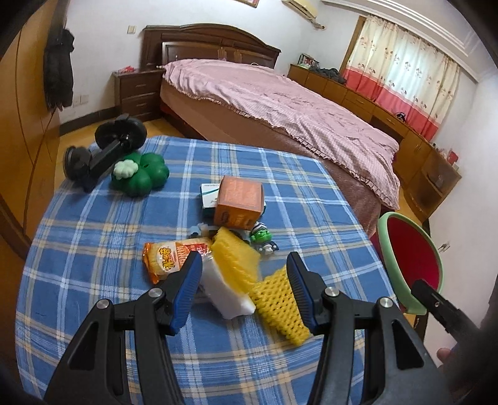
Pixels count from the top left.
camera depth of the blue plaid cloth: 17 centimeters
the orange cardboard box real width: 5 centimeters
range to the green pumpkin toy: 24 centimeters
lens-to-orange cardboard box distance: 21 centimeters
